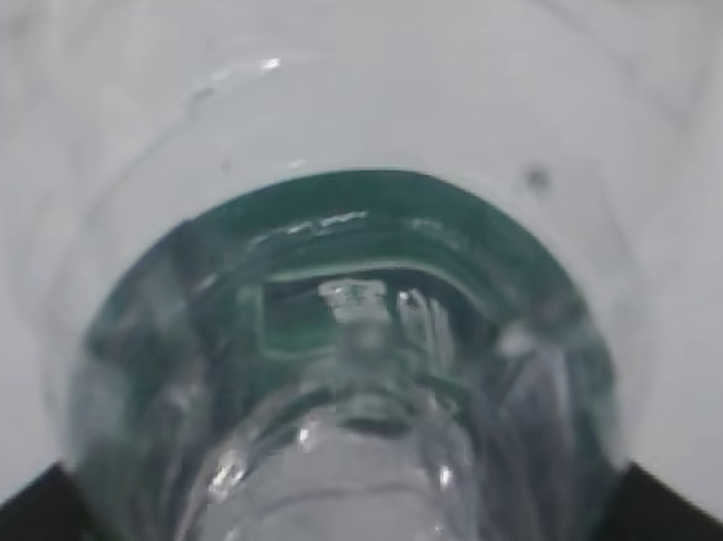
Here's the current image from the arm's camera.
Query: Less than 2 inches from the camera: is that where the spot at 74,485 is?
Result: No
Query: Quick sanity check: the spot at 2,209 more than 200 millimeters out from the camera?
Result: Yes
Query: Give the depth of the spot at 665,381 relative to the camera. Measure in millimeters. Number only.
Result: 210
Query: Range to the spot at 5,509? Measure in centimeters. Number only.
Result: 8.0
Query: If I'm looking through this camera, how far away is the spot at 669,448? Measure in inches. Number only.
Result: 7.7
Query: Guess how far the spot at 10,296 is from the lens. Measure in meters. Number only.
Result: 0.226
